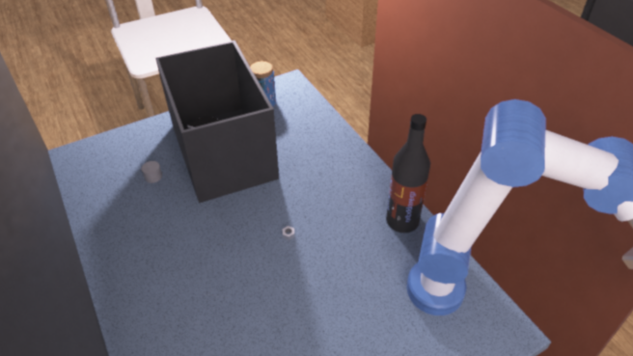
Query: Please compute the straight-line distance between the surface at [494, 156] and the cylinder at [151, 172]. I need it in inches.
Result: 33.2 inches
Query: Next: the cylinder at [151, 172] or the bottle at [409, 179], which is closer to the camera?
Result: the bottle
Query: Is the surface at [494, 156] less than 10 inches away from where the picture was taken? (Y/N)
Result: N
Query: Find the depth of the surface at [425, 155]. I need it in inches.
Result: 41.6 inches
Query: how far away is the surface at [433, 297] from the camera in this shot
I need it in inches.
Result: 41.1 inches
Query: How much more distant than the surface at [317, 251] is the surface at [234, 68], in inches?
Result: 9.2 inches
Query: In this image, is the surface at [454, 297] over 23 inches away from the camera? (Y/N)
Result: Y
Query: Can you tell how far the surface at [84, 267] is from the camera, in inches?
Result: 45.1 inches
